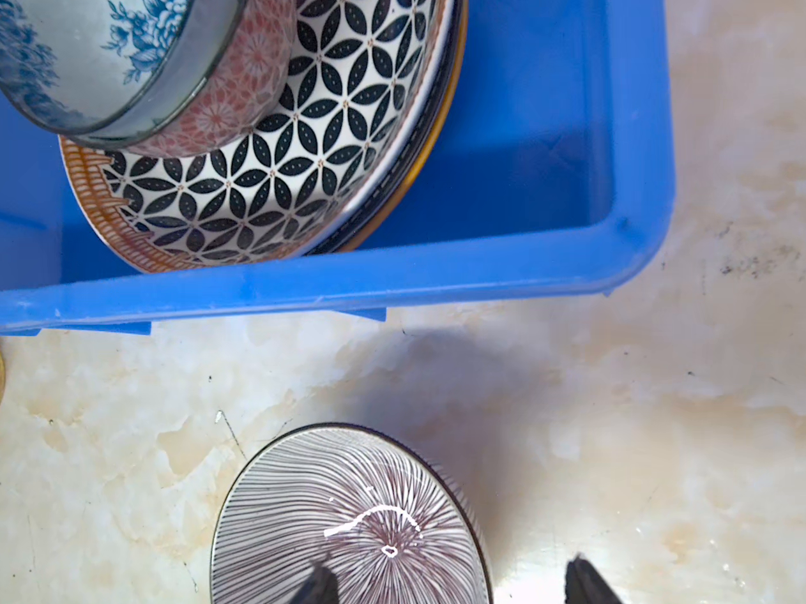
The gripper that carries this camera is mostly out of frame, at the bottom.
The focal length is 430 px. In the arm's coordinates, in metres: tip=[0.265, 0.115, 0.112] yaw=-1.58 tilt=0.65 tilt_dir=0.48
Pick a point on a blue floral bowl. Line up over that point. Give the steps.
Blue floral bowl: pixel (99, 49)
Spot straight below the gripper: (522, 485)
Offset right in the picture ≈ -0.159 m
Offset up in the picture ≈ 0.172 m
Picture right, in the arm's axes = (cos(yaw), sin(yaw)) = (cos(-1.58), sin(-1.58)) = (-0.009, -1.000)
Picture up, in the arm's axes = (-sin(yaw), cos(yaw)) = (1.000, -0.009)
Move = offset right · picture right + offset up · picture up = -0.159 · (-0.009, -1.000) + 0.172 · (1.000, -0.009) = (0.173, 0.157) m
Target = tip + move = (0.265, 0.115) + (0.173, 0.157) = (0.438, 0.272) m
Distance to move = √(0.173² + 0.157²) = 0.234 m
Already lined up (within 0.02 m)? 0.234 ≥ 0.02, so no
